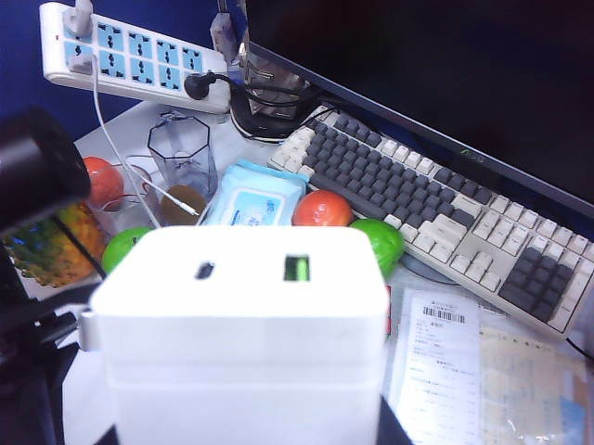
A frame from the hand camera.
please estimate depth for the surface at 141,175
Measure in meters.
In this image, the depth of the surface at 141,175 is roughly 0.571 m.
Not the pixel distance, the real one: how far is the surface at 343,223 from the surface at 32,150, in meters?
As the crow flies, the surface at 343,223 to the surface at 32,150 is 0.360 m.
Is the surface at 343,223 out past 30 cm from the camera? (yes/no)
Yes.
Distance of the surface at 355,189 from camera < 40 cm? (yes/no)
No.
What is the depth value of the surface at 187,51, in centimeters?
Measured from the camera, the surface at 187,51 is 66.7 cm away.
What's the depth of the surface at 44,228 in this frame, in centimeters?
The estimated depth of the surface at 44,228 from the camera is 44.7 cm.
